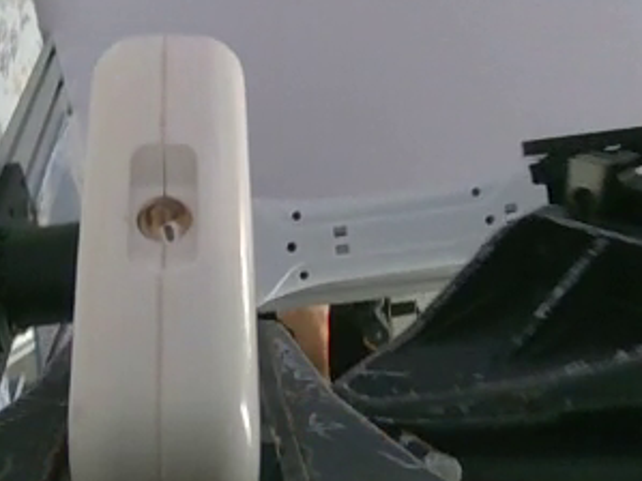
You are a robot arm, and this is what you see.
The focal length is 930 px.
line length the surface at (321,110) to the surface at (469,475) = 26.5 inches
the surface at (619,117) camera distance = 34.8 inches
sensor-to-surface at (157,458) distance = 3.0 inches
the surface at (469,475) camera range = 8.2 inches
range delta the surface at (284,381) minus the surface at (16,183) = -19.3 inches
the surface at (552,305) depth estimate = 8.8 inches
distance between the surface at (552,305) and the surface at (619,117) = 27.8 inches
